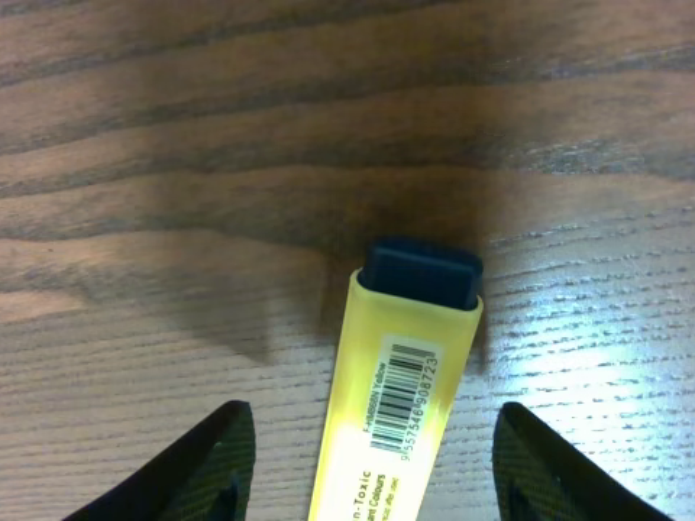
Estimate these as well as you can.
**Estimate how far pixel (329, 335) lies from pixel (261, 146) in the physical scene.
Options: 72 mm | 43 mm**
43 mm

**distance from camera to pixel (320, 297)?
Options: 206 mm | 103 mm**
103 mm

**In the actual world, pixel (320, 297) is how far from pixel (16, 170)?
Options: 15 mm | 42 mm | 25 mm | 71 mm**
71 mm

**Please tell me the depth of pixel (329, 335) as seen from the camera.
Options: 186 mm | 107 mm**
107 mm

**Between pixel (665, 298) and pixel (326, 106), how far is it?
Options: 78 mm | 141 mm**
78 mm

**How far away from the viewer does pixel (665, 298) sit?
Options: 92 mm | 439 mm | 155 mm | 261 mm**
92 mm

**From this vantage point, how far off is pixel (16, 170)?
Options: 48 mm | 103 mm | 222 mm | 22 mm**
103 mm

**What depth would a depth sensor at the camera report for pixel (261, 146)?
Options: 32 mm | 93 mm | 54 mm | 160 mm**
93 mm

